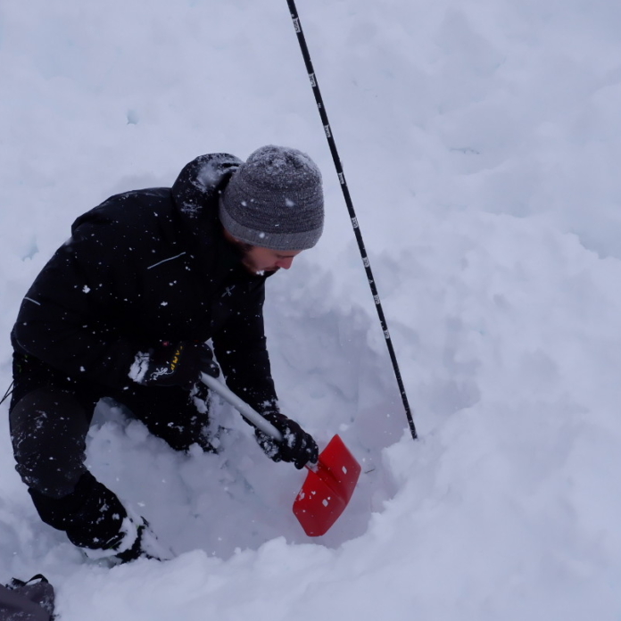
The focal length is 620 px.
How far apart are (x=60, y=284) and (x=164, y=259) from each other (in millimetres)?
434

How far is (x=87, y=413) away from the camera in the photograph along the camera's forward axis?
120 inches

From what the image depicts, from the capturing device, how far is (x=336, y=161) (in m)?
3.22

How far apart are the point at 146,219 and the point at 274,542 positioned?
1.60 metres

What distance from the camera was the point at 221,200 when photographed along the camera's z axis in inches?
99.4

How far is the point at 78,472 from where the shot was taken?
2.78 meters

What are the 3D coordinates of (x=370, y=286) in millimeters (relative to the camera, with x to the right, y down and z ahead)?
(331, -129, 3395)

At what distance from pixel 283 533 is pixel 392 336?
1.35 m

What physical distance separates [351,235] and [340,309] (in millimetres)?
510

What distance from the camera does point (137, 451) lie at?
3.72m

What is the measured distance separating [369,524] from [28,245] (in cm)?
286

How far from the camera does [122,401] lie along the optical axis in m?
3.39

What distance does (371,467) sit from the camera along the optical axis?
3.77m

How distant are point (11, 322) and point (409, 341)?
8.00ft

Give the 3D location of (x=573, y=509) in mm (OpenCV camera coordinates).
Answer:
(1014, 768, 2354)

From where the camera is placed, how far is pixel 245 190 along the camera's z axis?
237cm

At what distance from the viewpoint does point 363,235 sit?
3.99 metres

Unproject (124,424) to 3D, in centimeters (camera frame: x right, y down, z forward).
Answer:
(-112, 69, 372)
